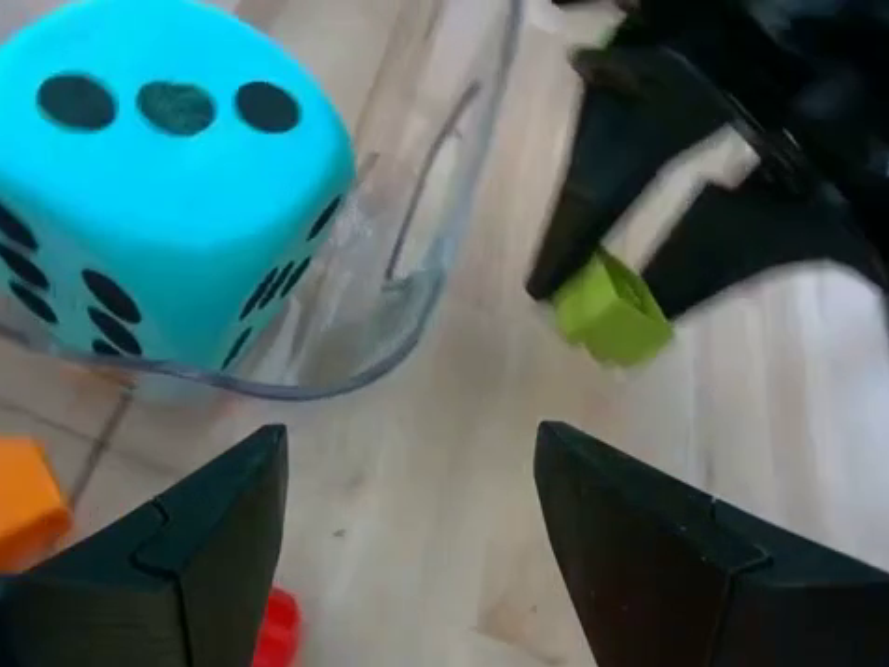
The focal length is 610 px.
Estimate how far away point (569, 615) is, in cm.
20.8
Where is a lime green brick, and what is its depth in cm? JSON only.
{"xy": [612, 323], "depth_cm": 18.6}
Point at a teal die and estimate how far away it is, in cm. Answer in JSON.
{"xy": [148, 155], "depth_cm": 13.2}
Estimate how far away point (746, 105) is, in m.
0.17
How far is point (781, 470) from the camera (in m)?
0.27
